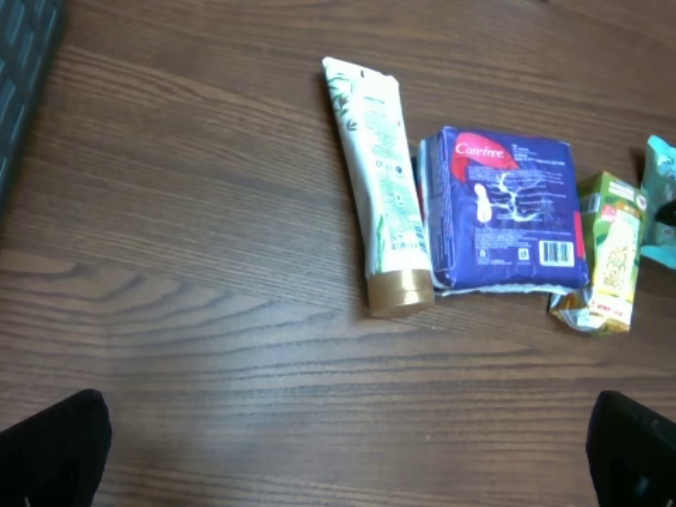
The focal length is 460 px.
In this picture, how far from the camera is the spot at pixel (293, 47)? The picture puts the spot at pixel (293, 47) at a depth of 39.8 cm.
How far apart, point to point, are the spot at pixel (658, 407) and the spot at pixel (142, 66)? The Euclidean distance from the spot at pixel (658, 407) to the spot at pixel (142, 66) measures 52.8 cm.
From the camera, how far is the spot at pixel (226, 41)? The z-distance from the camera to the spot at pixel (226, 41) is 38.2 cm.
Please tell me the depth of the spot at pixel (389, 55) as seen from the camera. The distance between the lens and the spot at pixel (389, 55) is 42.3 cm.
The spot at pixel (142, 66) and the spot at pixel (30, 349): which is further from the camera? Seen from the camera, of the spot at pixel (142, 66) and the spot at pixel (30, 349) the further one is the spot at pixel (142, 66).
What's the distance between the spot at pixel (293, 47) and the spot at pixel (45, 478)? Measured in 3D, the distance from the spot at pixel (293, 47) to the spot at pixel (45, 478) is 38.8 cm.
